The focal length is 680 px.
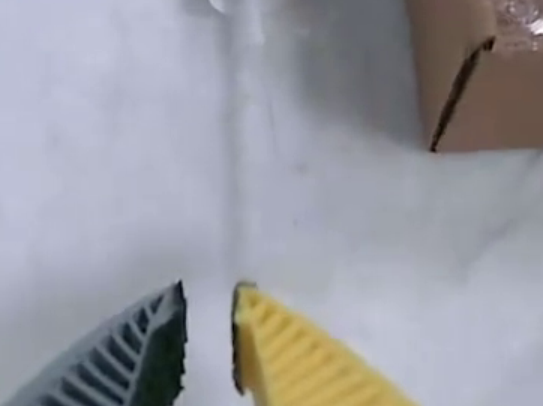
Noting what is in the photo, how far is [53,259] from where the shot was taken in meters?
0.17

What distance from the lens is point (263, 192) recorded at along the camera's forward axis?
0.562 feet

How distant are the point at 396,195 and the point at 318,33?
4.8 centimetres

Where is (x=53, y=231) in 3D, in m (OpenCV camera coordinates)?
(-0.055, 0.007, 0.168)

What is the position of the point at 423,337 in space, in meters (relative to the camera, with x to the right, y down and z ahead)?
(0.035, 0.031, 0.164)

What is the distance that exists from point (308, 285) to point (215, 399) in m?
0.03

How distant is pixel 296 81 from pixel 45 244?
0.252 ft

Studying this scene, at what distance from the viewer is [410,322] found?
16.4 centimetres

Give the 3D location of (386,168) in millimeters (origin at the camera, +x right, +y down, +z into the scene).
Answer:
(29, -9, 173)

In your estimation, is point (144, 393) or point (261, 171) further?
point (261, 171)

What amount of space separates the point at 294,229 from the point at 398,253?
25 mm

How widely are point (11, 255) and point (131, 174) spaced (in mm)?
36

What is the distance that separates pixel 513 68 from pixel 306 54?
0.06 m

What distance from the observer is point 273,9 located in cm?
18.4

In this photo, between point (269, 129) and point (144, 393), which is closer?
point (144, 393)

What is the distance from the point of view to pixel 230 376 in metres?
0.16

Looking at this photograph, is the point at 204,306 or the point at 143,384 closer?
the point at 143,384

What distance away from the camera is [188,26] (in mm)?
182

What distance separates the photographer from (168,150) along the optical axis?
0.566ft

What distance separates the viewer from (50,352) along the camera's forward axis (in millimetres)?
159

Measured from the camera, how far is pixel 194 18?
7.19 inches
